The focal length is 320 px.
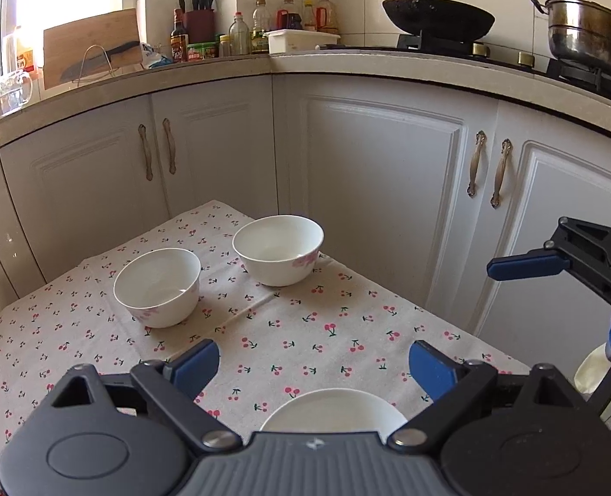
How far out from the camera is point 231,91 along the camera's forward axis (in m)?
0.791

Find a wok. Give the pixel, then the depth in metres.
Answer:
(438,17), 0.585 metres

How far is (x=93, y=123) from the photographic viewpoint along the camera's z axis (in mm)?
564

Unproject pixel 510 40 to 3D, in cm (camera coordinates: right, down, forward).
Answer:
(64.4, -68.3, 72.4)

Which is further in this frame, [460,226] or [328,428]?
[460,226]

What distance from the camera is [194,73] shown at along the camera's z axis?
0.649 m

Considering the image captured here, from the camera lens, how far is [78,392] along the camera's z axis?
2.85 inches

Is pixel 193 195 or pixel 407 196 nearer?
pixel 407 196

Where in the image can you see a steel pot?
(596,32)

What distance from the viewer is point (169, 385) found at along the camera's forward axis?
85mm

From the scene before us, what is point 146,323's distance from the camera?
324mm

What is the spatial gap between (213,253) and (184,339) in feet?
0.551

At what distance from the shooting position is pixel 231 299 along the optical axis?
1.244ft

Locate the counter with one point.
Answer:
[144, 79]

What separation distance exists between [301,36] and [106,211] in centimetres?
75.7

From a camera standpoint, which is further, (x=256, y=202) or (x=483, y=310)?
(x=256, y=202)

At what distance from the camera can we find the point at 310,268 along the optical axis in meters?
0.396

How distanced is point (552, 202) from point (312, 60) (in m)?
0.612

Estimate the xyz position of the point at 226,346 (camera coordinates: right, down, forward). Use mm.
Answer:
(-83, 103, 321)

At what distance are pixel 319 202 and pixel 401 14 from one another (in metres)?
0.603
